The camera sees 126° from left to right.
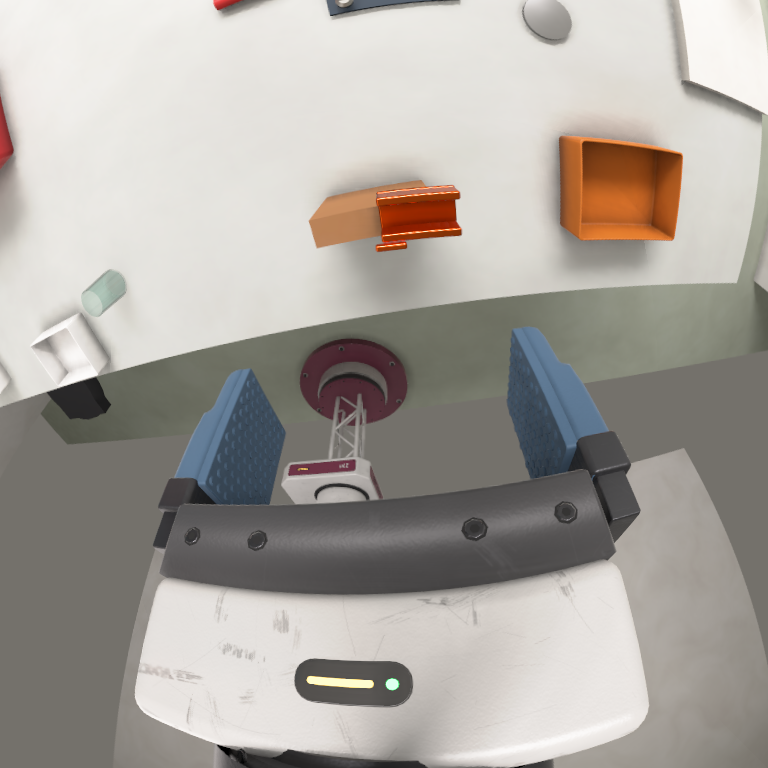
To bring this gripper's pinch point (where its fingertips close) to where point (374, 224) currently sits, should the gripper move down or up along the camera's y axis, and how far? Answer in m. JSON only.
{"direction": "up", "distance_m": 0.152}

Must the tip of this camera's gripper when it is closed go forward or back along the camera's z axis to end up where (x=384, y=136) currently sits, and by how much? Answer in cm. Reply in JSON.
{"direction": "forward", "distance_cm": 21.0}

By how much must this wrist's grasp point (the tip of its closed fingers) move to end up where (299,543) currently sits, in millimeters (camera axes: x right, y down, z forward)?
(-17, 30, -69)

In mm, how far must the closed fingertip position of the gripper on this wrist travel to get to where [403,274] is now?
369

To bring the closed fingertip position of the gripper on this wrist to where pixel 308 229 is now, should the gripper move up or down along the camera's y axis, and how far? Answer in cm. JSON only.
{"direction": "up", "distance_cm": 20.4}

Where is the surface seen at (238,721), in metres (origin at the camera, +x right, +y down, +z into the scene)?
(-0.024, 0.056, 0.035)

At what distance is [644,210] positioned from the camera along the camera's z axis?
14.53 inches

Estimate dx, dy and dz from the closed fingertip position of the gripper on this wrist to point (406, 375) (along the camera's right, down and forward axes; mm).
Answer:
(114, -44, 1642)

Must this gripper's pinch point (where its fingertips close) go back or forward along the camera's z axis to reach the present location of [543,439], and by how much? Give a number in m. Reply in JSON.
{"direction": "back", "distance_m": 0.039}

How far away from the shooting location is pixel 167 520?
7.8cm

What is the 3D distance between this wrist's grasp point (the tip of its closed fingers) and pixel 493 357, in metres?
1.680

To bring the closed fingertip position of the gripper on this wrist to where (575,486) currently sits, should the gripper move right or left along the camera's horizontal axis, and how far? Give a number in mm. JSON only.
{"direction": "right", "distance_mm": 37}

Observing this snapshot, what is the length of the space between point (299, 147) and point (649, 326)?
6.539 feet

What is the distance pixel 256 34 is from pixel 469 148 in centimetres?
30.1

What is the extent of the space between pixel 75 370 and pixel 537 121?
0.965 m

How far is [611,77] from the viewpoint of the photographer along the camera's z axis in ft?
0.828

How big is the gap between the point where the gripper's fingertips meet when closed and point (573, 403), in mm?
70

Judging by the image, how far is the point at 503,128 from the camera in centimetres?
32.6

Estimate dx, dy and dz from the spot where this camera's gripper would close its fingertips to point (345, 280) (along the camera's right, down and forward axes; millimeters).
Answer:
(-54, -146, 341)

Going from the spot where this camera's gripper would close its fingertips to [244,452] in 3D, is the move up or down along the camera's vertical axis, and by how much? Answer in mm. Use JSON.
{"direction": "down", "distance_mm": 22}
